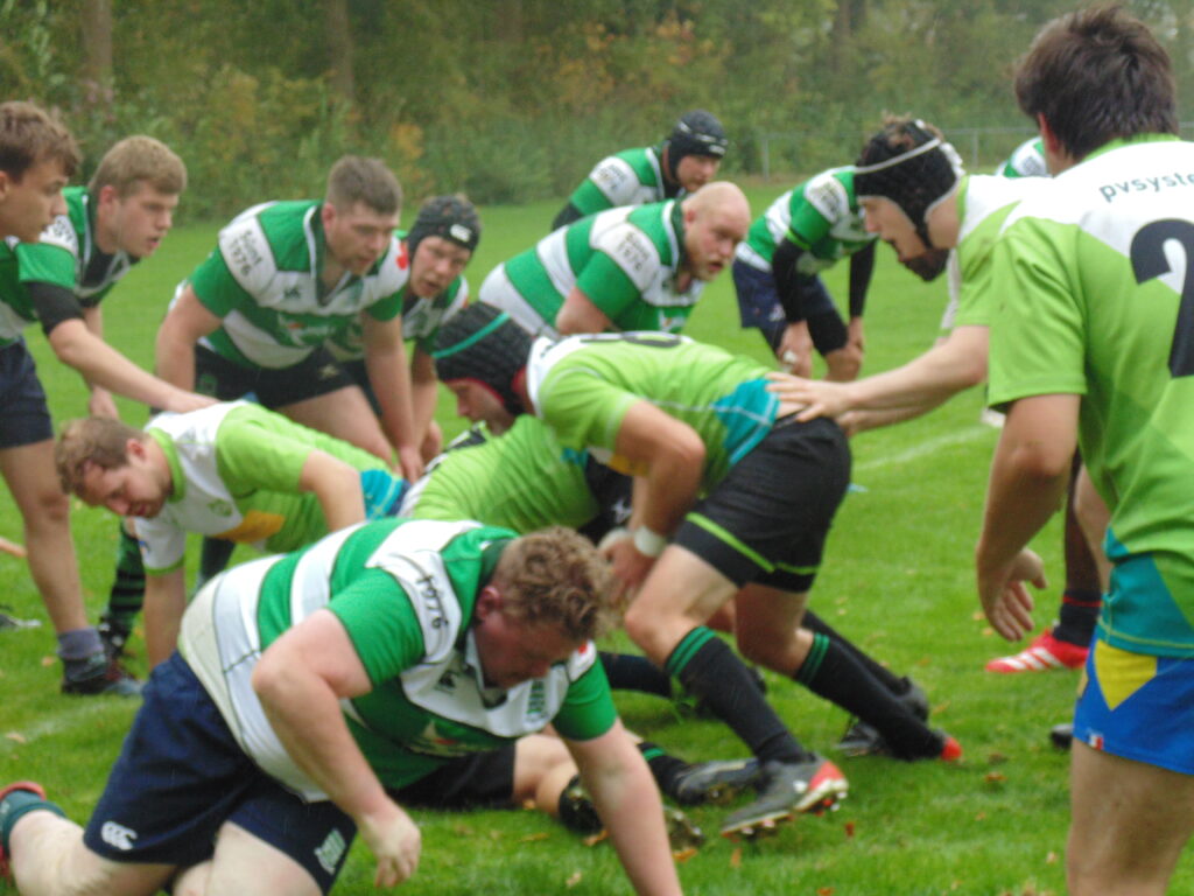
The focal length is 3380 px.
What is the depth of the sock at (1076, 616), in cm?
880.0
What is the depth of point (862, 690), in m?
7.190
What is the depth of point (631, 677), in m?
7.650
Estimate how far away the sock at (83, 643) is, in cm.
845.0
